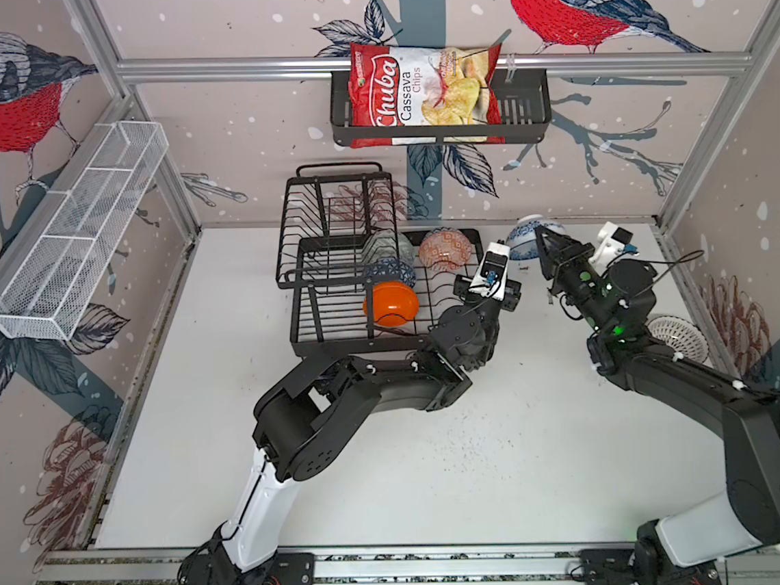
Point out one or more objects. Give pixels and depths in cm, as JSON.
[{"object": "red cassava chips bag", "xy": [390, 85], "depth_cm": 90.5}]
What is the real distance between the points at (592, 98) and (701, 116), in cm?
24.9
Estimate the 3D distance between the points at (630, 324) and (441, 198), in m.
0.657
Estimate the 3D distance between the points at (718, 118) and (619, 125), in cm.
19.5
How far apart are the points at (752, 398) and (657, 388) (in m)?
0.129
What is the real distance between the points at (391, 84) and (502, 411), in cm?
63.5
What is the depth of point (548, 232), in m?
0.826
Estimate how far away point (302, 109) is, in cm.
103.3
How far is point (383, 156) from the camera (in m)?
1.160
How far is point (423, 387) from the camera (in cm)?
66.3
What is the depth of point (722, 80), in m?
1.006
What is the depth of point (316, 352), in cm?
56.3
